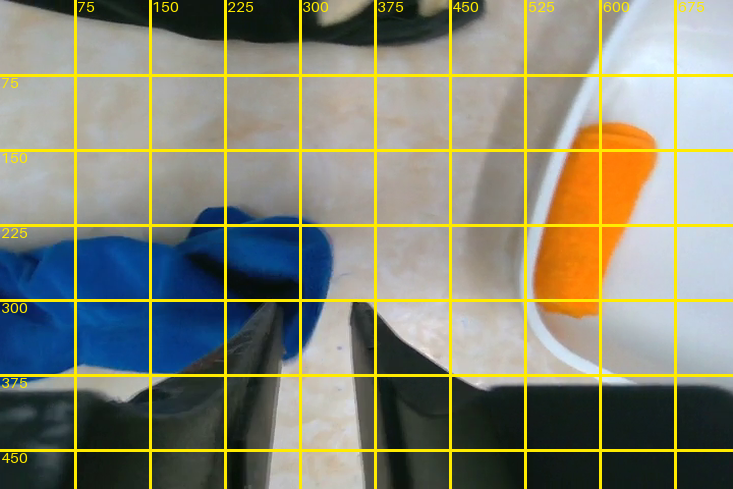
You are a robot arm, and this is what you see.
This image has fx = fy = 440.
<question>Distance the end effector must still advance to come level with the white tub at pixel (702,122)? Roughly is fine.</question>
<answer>I'd say 213mm.</answer>
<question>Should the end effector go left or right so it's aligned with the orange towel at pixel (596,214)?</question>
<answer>For the orange towel at pixel (596,214), it's right.</answer>
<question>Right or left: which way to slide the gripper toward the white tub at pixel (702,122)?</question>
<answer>Right!</answer>
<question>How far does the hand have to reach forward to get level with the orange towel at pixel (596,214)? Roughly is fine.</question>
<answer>About 122mm along the axis.</answer>
